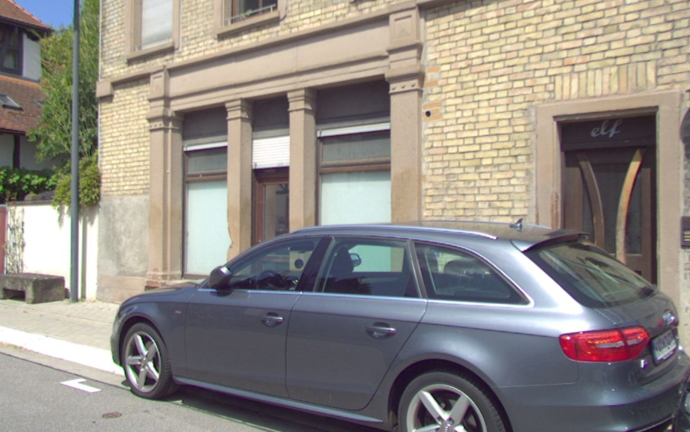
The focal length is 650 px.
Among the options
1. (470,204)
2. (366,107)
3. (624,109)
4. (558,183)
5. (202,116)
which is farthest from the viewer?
(202,116)

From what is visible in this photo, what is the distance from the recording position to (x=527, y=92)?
6.82 meters

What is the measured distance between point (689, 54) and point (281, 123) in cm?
506

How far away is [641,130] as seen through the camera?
6.41 m

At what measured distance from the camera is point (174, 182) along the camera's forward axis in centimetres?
1034

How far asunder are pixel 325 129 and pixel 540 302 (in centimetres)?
561

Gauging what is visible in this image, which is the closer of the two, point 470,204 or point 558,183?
point 558,183

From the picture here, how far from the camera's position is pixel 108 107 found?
11237mm

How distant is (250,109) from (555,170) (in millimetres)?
4614

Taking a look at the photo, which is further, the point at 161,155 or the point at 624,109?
the point at 161,155

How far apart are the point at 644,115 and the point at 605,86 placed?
0.43m

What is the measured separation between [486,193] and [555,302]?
3.70 m

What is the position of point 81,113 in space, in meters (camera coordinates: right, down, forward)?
(-5.09, -1.94, 12.02)

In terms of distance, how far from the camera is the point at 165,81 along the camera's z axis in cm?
1028

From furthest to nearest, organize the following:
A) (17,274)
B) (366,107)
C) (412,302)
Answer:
(17,274) → (366,107) → (412,302)

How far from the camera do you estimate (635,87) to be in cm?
622

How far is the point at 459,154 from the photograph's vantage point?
731 cm

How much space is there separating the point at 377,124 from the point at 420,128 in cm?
85

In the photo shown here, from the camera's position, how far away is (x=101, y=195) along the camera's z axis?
11.3 m

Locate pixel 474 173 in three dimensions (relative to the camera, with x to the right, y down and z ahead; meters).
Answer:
(1.38, -0.44, 7.16)

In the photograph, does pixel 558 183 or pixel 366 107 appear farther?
pixel 366 107

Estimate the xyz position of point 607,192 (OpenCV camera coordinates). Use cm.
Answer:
(256, -23, 665)

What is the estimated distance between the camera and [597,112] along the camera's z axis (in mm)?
6496
